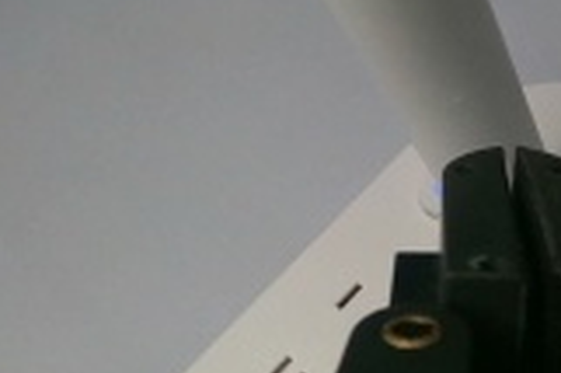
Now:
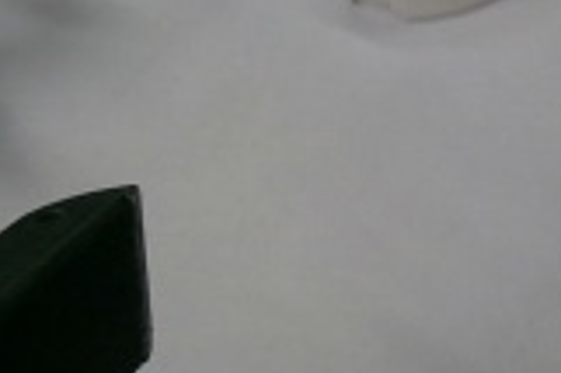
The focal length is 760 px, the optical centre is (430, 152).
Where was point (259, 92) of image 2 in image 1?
out of view
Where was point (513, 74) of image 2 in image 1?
out of view
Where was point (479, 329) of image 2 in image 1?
out of view
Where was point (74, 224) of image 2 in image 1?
on the gripper
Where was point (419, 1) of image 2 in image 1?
out of view
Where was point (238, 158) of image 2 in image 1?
out of view
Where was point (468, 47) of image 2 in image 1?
out of view
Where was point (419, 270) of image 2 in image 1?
out of view
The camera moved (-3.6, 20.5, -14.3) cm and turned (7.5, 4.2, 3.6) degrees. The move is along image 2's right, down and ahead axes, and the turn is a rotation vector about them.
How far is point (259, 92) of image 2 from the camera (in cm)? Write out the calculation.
Match in image 1: out of view, so can't triangulate
Depth ≈ 28.8 cm
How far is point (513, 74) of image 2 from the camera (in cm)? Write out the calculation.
Match in image 1: out of view, so can't triangulate
Depth ≈ 25.0 cm
